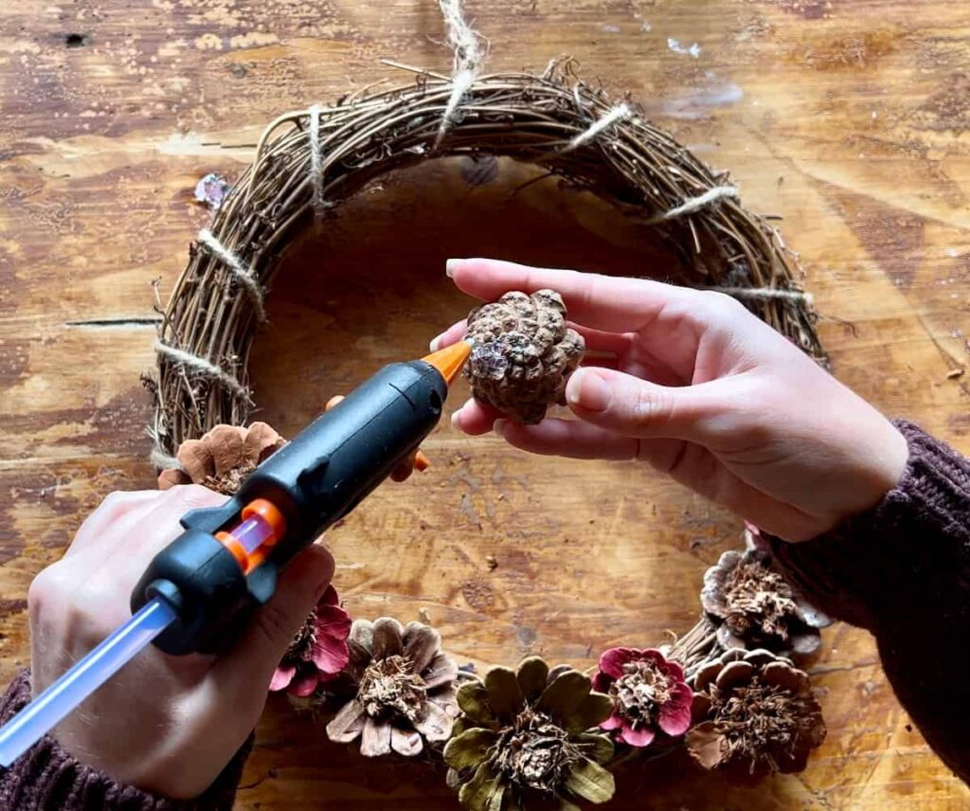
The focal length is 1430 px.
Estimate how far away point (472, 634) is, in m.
0.600
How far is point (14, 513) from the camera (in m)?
0.595
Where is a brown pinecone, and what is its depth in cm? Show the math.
Position in the image: (522, 354)
Opposite edges: (514, 419), (529, 296)
Span in the image = sqrt((529 - 514)**2 + (419 - 296)**2) = 124 px
True span ~ 4.4 cm
Depth = focal length * true span / span in the image = 1430 * 4.4 / 124 = 50.7 cm
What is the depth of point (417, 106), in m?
0.590
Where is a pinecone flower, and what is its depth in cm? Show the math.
Position in the image: (754, 715)
Opposite edges: (693, 696), (824, 736)
Span in the image = sqrt((824 - 693)**2 + (736 - 696)**2) = 137 px
True span ~ 5.4 cm
Depth = focal length * true span / span in the image = 1430 * 5.4 / 137 = 56.4 cm
